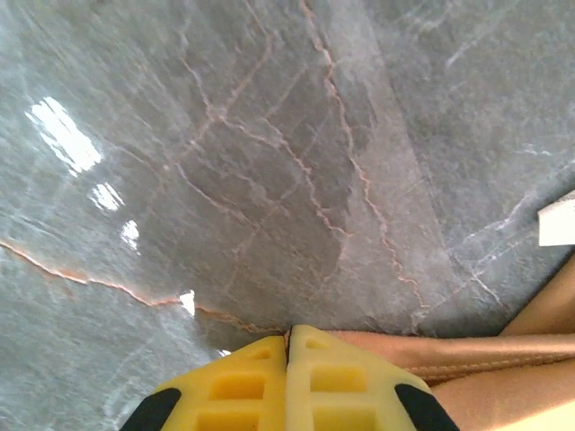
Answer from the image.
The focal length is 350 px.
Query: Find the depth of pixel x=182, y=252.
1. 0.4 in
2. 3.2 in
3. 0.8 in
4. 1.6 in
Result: 2.
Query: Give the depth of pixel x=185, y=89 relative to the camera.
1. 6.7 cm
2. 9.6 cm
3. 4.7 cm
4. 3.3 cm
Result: 1.
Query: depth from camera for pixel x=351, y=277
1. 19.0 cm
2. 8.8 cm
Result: 2.
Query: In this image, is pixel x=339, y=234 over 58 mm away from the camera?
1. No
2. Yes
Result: 2.
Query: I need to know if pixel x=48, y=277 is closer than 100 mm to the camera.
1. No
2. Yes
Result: 2.
